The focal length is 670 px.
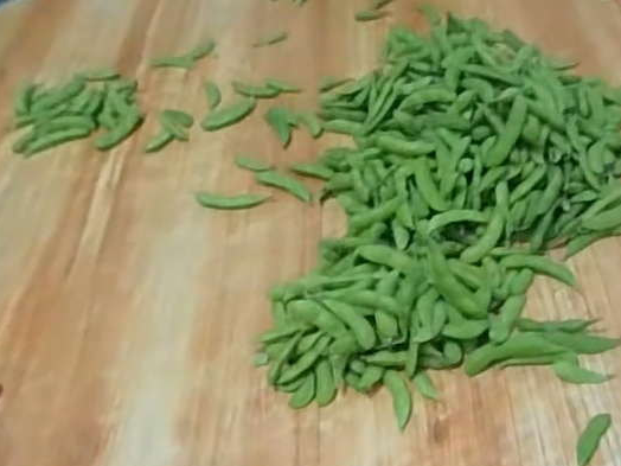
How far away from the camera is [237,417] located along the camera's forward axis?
467mm

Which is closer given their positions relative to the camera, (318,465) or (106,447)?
(318,465)

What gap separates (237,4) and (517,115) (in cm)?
50.0

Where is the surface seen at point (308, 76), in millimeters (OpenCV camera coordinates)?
(6, -164, 772)

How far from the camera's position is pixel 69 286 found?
1.970 feet

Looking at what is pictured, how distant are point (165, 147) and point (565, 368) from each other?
18.13 inches

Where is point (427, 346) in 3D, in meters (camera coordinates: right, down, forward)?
(0.081, 0.078, 0.446)

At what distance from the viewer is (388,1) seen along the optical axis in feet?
2.86

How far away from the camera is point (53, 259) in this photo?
63.0 cm

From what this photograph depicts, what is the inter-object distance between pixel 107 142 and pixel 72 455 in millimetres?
361

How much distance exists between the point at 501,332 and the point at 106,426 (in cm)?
28.2

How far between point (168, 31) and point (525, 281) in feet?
1.96

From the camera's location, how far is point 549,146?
1.779 ft

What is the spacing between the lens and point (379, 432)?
0.43 m

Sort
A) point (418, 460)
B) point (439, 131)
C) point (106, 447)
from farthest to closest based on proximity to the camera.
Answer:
point (439, 131) > point (106, 447) > point (418, 460)

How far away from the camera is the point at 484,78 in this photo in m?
0.57

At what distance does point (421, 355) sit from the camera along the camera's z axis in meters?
0.45

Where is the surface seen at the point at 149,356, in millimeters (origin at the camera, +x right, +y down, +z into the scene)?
(-114, 95, 524)

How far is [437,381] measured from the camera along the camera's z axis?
1.473ft

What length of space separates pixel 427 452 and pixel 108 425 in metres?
0.22

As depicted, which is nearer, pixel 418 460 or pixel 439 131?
pixel 418 460

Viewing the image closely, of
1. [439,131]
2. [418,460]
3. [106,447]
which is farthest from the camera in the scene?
[439,131]
